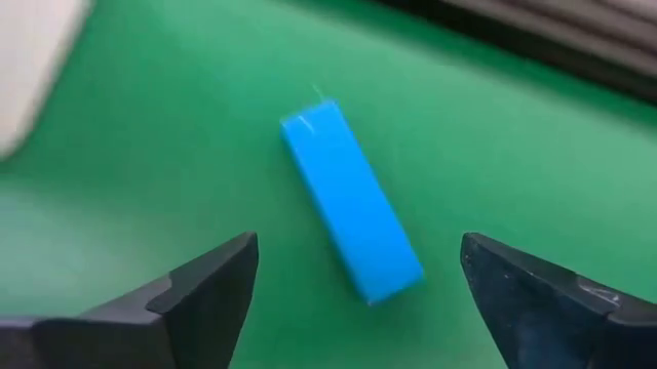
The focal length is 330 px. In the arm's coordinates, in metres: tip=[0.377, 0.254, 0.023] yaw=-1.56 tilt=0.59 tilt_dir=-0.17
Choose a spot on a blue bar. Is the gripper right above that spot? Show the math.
Blue bar: pixel (350, 213)
Where the gripper would land: (360, 246)
Error right in the picture ≈ -0.003 m
Error up in the picture ≈ 0.011 m
Picture right, in the arm's axes = (cos(yaw), sin(yaw)) = (cos(-1.56), sin(-1.56)) = (0.011, -1.000)
Picture up, in the arm's axes = (-sin(yaw), cos(yaw)) = (1.000, 0.011)
Move = error right · picture right + error up · picture up = -0.003 · (0.011, -1.000) + 0.011 · (1.000, 0.011) = (0.011, 0.003) m
New position = tip + move = (0.377, 0.254) + (0.011, 0.003) = (0.388, 0.257) m
Length of the move = √(0.011² + 0.003²) = 0.011 m
Lined up (within 0.02 m)? 0.011 < 0.02, so yes
